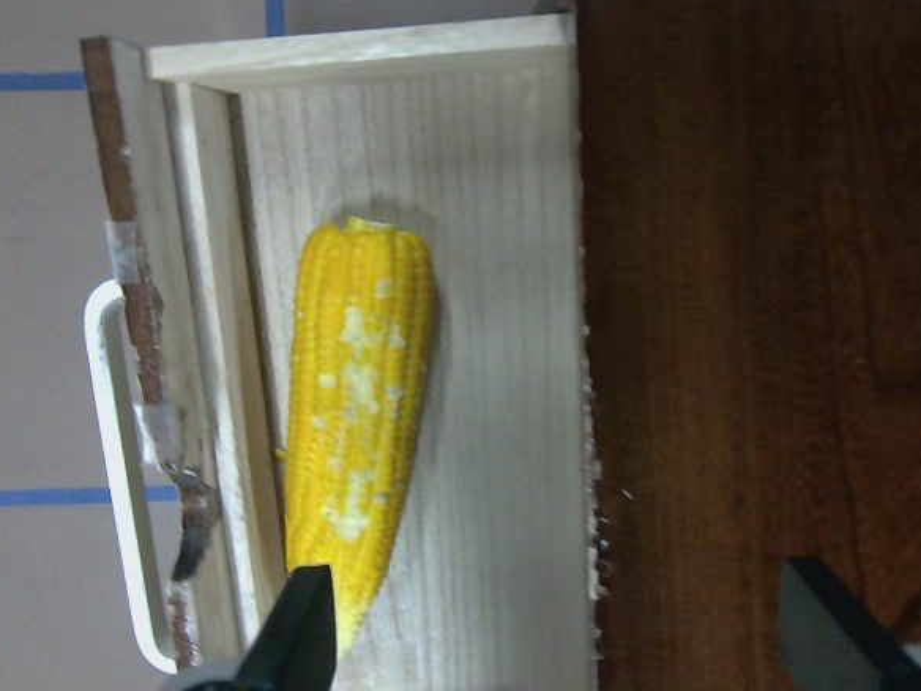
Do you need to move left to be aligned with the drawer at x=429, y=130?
yes
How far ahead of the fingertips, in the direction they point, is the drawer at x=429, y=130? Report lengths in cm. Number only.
15
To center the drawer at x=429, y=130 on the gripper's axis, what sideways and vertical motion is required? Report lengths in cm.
left 4 and up 12
